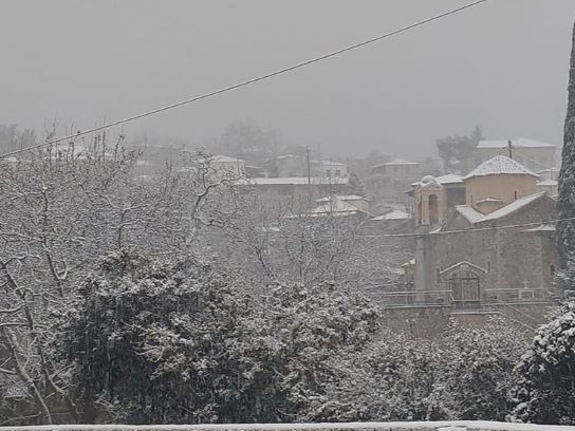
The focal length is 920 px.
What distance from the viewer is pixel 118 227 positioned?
23.3 metres

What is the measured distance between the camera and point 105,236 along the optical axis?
955 inches

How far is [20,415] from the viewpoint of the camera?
2290cm

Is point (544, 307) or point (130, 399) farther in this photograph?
point (544, 307)

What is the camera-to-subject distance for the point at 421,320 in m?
41.8

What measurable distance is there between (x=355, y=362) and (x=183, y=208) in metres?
14.7

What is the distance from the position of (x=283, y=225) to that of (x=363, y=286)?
5.09 metres

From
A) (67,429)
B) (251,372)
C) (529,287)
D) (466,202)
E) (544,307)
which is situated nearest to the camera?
(67,429)

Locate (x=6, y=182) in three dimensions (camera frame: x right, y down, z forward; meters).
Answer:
(-8.47, -1.00, 27.77)

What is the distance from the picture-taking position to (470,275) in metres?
54.6

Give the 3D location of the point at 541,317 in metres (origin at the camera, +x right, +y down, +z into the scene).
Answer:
(11.60, 4.66, 42.14)

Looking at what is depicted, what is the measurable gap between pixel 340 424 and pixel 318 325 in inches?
257

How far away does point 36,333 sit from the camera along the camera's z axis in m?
21.1

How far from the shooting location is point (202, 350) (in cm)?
1742

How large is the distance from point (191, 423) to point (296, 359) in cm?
232

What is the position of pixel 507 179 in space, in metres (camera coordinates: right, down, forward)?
(16.06, -2.65, 67.45)

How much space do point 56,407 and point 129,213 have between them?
597 centimetres

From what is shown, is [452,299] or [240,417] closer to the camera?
[240,417]

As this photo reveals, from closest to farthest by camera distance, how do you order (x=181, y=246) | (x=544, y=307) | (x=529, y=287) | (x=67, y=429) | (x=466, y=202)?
(x=67, y=429) → (x=181, y=246) → (x=544, y=307) → (x=529, y=287) → (x=466, y=202)

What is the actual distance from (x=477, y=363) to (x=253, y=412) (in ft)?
15.5

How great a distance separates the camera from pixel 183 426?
1307 centimetres

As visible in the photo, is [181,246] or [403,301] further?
[403,301]

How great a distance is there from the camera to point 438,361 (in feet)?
49.4
